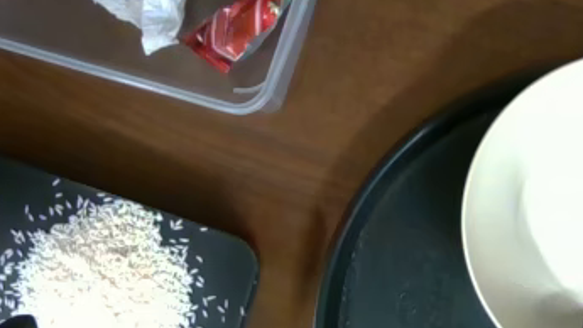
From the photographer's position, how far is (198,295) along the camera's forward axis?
0.393 metres

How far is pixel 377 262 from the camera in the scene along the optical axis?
14.81 inches

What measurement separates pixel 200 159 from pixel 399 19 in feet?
0.572

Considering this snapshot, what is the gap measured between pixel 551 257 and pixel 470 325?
0.070m

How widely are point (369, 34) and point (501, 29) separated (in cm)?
9.1

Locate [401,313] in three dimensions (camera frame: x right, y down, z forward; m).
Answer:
(0.075, 0.102, 0.373)

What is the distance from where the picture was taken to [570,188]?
356 mm

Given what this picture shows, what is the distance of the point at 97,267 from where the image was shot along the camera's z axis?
405mm

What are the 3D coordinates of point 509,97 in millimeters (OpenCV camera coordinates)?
(148, -45, 363)

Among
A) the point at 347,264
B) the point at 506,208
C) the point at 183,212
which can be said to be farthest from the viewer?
the point at 183,212

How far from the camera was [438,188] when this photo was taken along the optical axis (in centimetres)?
37.1

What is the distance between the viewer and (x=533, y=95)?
32.2 centimetres

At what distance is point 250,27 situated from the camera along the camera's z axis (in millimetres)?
363

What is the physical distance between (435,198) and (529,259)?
73mm

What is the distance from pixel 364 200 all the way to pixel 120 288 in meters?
0.186

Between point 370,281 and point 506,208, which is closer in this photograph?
point 506,208

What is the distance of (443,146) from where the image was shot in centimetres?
37.2

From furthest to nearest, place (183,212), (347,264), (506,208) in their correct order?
1. (183,212)
2. (347,264)
3. (506,208)

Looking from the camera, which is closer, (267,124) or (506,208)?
(506,208)

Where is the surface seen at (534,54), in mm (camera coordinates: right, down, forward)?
(168, -75, 368)

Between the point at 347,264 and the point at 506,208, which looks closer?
the point at 506,208

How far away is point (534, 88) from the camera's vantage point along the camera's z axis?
1.043 feet

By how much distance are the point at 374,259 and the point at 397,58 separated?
141 millimetres
